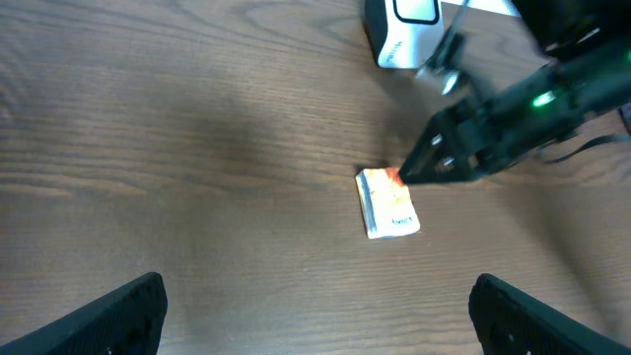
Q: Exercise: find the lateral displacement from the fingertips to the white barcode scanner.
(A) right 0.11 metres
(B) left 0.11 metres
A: A
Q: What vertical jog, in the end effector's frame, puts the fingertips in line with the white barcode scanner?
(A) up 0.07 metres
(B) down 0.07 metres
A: A
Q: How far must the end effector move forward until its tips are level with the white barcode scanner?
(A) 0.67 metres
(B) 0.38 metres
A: B
